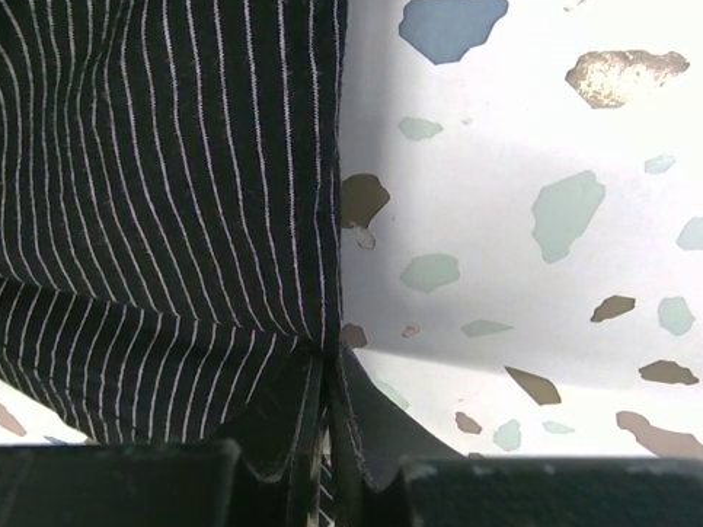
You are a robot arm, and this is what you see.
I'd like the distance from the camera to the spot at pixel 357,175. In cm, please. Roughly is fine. 13
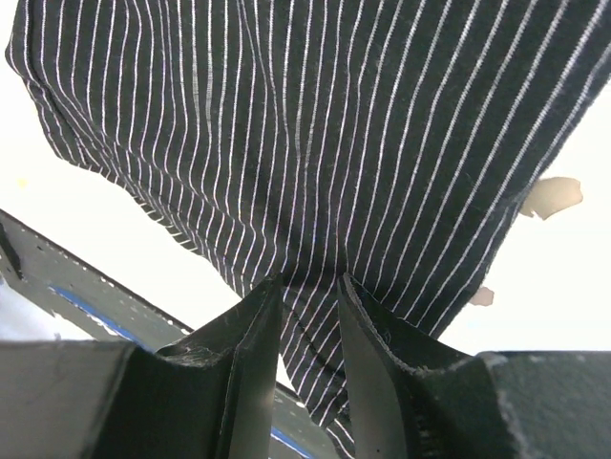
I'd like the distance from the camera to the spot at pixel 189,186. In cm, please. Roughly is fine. 15
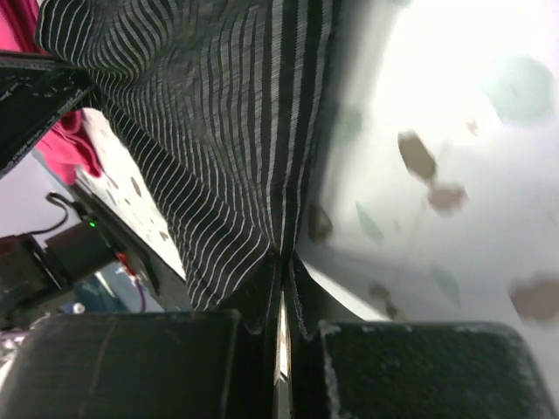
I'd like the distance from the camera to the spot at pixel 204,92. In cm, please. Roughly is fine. 13
